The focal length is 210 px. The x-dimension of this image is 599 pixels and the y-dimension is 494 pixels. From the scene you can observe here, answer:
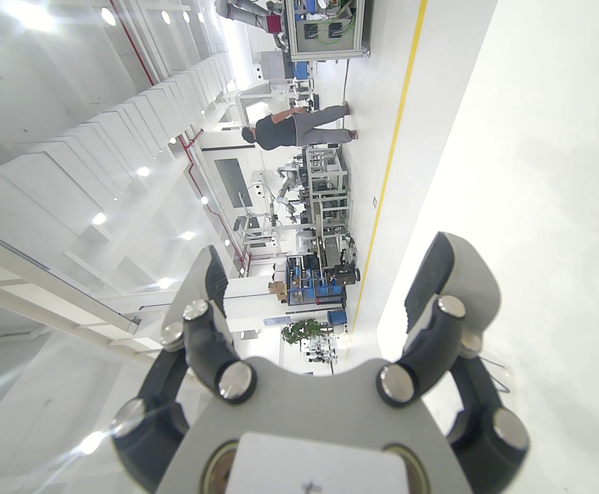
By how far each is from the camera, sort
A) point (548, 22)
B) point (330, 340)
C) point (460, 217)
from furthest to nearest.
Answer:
1. point (330, 340)
2. point (460, 217)
3. point (548, 22)

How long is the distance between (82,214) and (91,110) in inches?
70.50

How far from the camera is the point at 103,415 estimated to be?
4.762m

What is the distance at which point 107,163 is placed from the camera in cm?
348.2

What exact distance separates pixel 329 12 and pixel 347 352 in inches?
267.76

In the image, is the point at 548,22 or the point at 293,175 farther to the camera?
the point at 293,175

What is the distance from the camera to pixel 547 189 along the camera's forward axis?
0.575 feet

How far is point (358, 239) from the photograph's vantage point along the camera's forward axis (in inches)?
150.48

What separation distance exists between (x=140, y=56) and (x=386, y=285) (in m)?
6.046

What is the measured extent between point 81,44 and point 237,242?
4917 millimetres

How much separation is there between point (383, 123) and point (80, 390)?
6694 millimetres

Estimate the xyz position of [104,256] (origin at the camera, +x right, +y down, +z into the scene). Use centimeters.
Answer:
(-327.9, 13.9, 393.5)

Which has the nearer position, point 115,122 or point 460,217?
point 460,217

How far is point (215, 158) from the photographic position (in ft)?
20.343

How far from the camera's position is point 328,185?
4.010 m

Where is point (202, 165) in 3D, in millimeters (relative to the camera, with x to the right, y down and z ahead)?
(-2675, -2323, 6024)

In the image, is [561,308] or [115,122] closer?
[561,308]

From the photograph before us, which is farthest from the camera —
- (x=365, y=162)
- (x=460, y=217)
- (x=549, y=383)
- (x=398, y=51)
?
(x=365, y=162)

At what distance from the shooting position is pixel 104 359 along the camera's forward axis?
4.859 meters

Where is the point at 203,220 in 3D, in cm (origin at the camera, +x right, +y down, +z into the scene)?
(-267.3, -79.0, 620.9)

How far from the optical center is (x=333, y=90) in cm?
399.7

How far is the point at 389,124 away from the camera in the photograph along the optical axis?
1.993 meters

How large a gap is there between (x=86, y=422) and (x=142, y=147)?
16.852 feet
